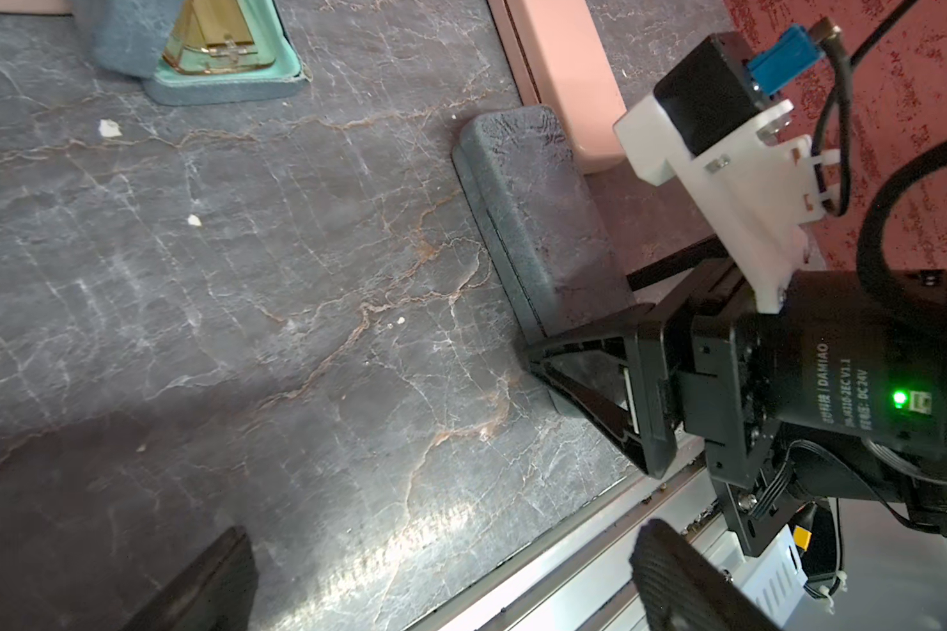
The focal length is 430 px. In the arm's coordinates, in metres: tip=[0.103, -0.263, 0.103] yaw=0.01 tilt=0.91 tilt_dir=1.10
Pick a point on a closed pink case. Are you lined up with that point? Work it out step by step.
Closed pink case: at (547, 32)
Going straight down, the gripper lands at: (324, 499)
Gap right in the picture ≈ 0.115 m
Gap up in the picture ≈ 0.257 m
Picture right, in the arm's axes = (cos(yaw), sin(yaw)) = (cos(0.01), sin(0.01)) = (1.000, 0.010)
Picture up, in the arm's axes = (-sin(yaw), cos(yaw)) = (-0.010, 1.000)
Move = gap right × picture right + gap up × picture up = 0.115 × (1.000, 0.010) + 0.257 × (-0.010, 1.000) = (0.112, 0.258) m
Goal = tip + move = (0.103, -0.263) + (0.112, 0.258) = (0.215, -0.005) m
Length of the move = √(0.112² + 0.258²) = 0.281 m
Lined up (within 0.02 m)? 0.281 ≥ 0.02, so no
